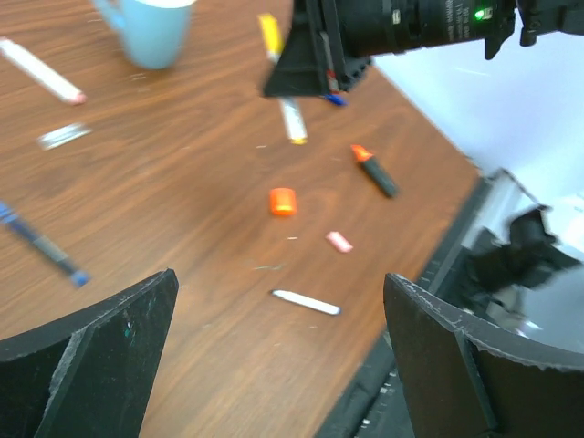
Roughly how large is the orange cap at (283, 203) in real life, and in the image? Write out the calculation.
Physical size: about 3.5 cm
Opposite edges: (283, 188), (283, 214)
Size in the image = 214 - 188 = 26 px
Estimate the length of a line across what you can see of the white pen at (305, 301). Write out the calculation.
Physical size: about 8.5 cm
Opposite edges: (272, 291), (339, 312)
Size in the image = sqrt((339 - 272)^2 + (312 - 291)^2) = 70 px
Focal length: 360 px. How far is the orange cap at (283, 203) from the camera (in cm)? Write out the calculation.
Depth = focal length * physical size / size in the image = 360 * 3.5 / 26 = 48.5 cm
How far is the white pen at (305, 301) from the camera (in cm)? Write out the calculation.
Depth = focal length * physical size / size in the image = 360 * 8.5 / 70 = 43.7 cm
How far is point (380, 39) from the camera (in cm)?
26.7
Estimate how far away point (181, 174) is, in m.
0.42
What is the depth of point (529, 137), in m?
0.67
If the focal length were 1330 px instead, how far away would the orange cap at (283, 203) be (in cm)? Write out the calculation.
Depth = focal length * physical size / size in the image = 1330 * 3.5 / 26 = 179.0 cm
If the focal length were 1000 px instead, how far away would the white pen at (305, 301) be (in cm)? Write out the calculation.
Depth = focal length * physical size / size in the image = 1000 * 8.5 / 70 = 121.4 cm
